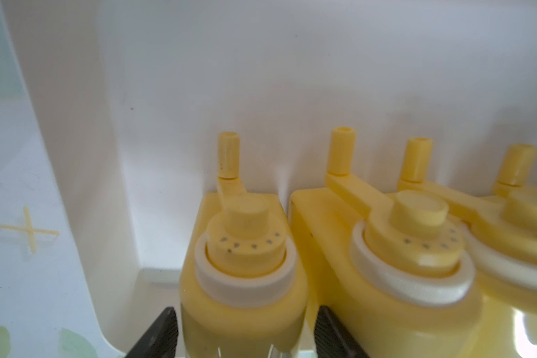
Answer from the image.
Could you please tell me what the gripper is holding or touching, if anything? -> The dark fingers are on either side of something yellow and rounded, but I can't tell for sure whether they are touching it.
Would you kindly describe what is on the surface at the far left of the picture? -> There is a thin yellow cross-shaped mark on a pale surface.
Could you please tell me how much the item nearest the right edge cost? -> Sorry, I can't tell its price.
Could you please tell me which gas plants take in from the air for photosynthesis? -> Plants take in carbon dioxide for photosynthesis.
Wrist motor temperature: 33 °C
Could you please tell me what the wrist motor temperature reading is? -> It is 33 °C.
In the wrist view, how should the gripper be shifted to sit in line with the spot at (x=283, y=79) in inches? Roughly is fine. -> The move is 1 inch right and 3 inches up.
